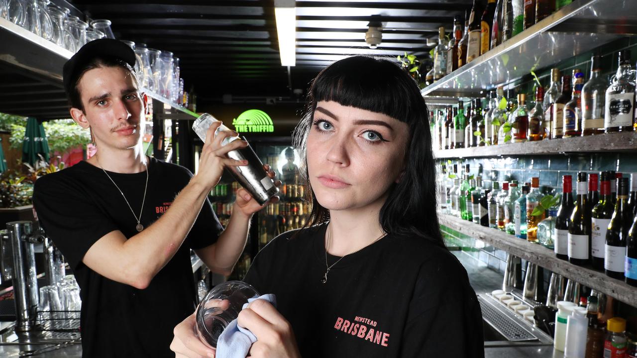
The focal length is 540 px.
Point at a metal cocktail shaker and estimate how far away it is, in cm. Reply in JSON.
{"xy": [242, 172], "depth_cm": 140.6}
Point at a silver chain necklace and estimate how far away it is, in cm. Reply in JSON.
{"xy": [143, 201], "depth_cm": 154.4}
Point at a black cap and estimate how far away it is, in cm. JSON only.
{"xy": [93, 52], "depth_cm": 144.3}
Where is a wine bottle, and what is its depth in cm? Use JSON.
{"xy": [618, 233], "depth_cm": 143.9}
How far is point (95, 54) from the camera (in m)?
1.45
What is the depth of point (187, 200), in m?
1.35
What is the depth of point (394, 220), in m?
1.08
